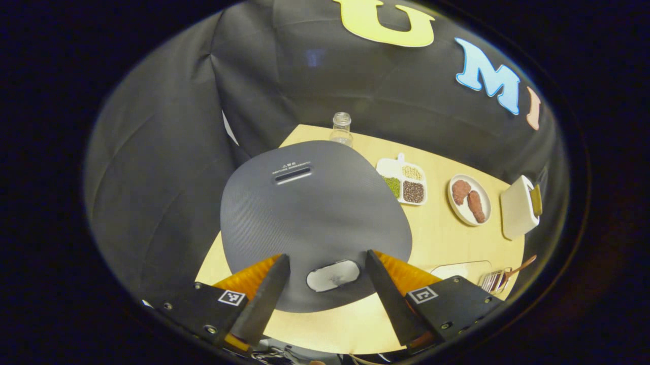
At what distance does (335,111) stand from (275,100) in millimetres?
282

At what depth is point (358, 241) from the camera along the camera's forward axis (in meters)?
0.166

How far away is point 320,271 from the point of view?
0.148 m

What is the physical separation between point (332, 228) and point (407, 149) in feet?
1.915

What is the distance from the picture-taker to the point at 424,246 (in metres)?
0.352

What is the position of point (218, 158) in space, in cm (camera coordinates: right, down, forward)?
(-56.4, -16.9, 70.4)

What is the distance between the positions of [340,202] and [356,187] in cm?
3.1

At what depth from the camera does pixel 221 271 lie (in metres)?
0.303

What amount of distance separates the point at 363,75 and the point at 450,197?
0.557 metres

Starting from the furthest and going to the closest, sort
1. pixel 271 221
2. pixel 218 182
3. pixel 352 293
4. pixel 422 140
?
pixel 218 182 → pixel 422 140 → pixel 271 221 → pixel 352 293

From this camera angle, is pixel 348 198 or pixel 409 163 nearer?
pixel 348 198

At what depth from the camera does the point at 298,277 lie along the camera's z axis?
145 millimetres

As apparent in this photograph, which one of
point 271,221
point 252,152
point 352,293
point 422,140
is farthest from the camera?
point 252,152

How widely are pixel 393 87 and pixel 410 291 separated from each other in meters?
0.625

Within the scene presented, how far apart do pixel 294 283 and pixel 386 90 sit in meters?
0.646

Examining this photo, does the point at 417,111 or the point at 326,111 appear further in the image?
the point at 326,111

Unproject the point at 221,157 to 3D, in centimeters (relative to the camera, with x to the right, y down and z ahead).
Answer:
(-55.7, -17.7, 71.8)

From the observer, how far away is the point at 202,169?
24.96 inches

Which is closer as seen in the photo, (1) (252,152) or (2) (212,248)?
(2) (212,248)

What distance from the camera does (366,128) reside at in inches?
24.51

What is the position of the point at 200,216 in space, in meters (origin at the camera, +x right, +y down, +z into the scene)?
(-0.691, 0.184, 0.680)

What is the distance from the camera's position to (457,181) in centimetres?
46.3

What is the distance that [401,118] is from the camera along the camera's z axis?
53.2 cm
